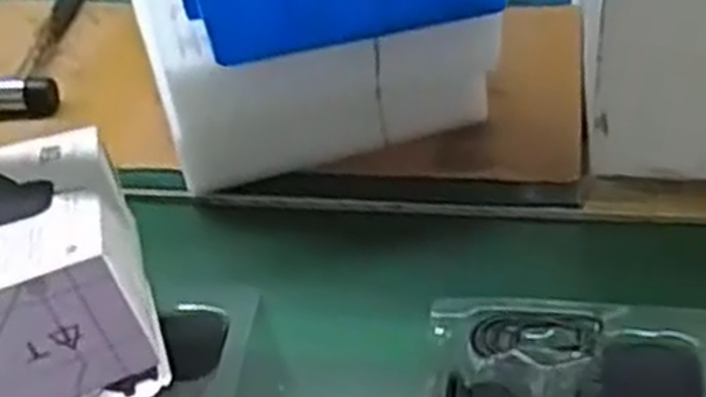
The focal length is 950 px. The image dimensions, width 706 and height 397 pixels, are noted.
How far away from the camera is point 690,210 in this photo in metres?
0.788

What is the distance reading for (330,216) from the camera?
88.9 cm

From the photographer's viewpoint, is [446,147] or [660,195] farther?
[446,147]

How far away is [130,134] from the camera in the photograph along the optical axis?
994 mm

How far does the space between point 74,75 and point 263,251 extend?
0.310 m

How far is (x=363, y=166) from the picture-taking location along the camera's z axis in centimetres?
89.0

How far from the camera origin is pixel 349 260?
2.918ft

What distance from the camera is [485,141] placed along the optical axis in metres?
0.900

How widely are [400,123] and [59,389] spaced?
42.1cm

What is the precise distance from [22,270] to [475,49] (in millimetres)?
458

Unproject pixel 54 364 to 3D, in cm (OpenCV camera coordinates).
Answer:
(-16.7, 9.5, 55.5)

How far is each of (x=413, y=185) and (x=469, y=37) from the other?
138 mm

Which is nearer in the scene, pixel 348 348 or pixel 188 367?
pixel 188 367

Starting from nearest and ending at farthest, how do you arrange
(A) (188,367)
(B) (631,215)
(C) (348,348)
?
(A) (188,367), (B) (631,215), (C) (348,348)

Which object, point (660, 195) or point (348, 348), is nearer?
point (660, 195)

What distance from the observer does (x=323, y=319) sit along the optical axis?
2.915ft

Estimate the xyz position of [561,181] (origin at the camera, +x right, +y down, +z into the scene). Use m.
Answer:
(0.183, -0.015, 0.818)

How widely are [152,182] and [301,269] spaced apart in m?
0.152

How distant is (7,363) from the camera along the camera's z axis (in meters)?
0.549

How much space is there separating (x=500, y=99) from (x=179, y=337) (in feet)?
1.521

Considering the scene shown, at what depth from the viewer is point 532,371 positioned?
0.596m

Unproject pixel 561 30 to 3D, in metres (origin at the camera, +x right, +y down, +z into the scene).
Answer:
(0.242, -0.192, 1.091)

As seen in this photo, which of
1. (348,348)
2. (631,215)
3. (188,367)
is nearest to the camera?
(188,367)
